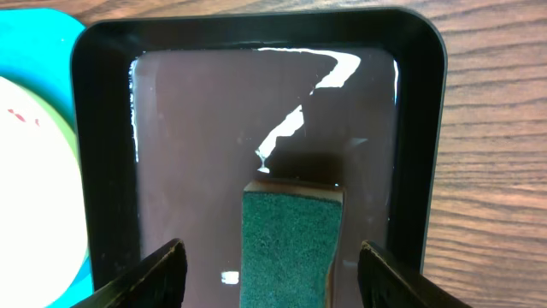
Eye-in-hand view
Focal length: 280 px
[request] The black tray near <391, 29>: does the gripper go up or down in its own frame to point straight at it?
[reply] up
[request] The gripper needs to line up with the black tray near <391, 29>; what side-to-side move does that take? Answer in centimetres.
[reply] right: 5.7
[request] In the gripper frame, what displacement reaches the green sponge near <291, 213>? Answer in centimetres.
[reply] right: 1.1, then down: 2.2, then forward: 5.2
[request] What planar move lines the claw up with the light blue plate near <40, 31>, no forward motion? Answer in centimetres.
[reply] left: 15.9, then up: 6.9
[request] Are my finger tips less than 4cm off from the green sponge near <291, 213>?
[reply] no
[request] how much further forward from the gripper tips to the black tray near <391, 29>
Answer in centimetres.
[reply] 7.2
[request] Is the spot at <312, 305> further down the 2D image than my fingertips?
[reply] yes
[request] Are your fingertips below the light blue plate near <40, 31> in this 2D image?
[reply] yes
